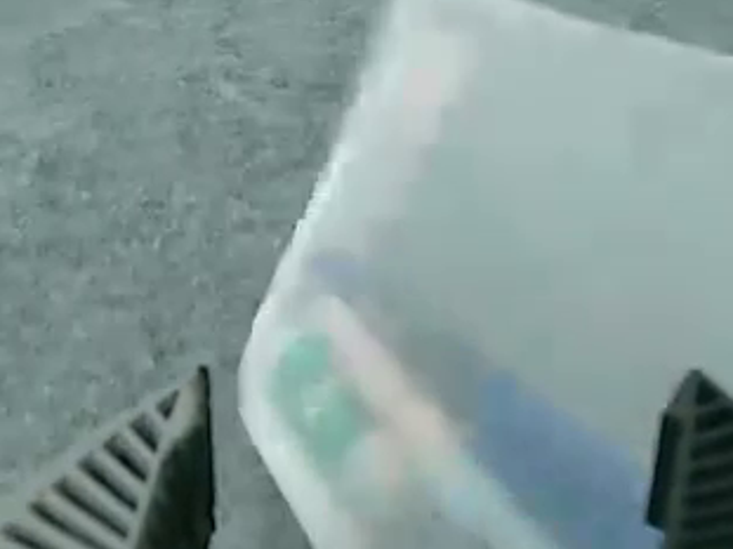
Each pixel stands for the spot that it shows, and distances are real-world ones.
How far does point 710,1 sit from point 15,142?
223 mm

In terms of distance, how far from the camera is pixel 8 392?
27.1cm

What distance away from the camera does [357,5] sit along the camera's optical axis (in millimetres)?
344

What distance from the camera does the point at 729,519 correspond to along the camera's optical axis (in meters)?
0.10

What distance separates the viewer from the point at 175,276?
0.29 meters

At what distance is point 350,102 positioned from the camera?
12.75 inches

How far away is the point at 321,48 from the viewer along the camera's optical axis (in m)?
0.34

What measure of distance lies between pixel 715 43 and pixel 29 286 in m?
0.22

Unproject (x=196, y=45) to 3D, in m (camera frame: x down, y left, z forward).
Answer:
(-0.073, 0.055, 0.337)

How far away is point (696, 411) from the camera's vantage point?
0.12 m

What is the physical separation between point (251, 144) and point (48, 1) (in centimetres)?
9.5

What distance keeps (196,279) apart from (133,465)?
189mm

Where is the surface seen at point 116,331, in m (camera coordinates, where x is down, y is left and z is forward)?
(0.015, 0.066, 0.280)

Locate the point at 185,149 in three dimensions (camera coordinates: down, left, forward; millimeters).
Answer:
(-37, 54, 315)

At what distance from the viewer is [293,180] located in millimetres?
308

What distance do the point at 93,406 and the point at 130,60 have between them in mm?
122

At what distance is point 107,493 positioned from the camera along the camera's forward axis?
0.322 ft
